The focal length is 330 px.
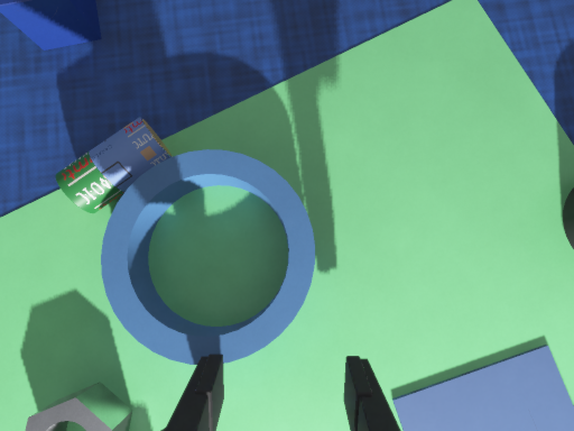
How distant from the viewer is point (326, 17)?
0.660 feet

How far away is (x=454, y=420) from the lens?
166mm

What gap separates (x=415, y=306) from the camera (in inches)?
6.94

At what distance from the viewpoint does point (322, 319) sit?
17.5 centimetres

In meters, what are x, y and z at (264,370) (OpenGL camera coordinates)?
(-0.012, -0.080, -0.172)

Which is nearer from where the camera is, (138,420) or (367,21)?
(138,420)

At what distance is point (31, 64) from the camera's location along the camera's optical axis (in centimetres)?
19.6

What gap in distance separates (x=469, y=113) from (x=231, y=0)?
0.515 ft

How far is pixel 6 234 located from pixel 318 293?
0.173 meters

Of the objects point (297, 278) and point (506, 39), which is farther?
point (506, 39)

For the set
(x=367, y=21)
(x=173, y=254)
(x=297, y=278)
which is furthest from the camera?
(x=367, y=21)

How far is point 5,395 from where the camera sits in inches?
6.67

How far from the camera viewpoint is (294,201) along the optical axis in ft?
0.524

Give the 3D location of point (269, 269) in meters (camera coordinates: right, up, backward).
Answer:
(-0.009, -0.029, -0.179)

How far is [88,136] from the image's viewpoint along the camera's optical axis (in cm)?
19.0

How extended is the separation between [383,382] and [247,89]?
0.177 meters

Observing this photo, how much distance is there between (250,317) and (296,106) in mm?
121
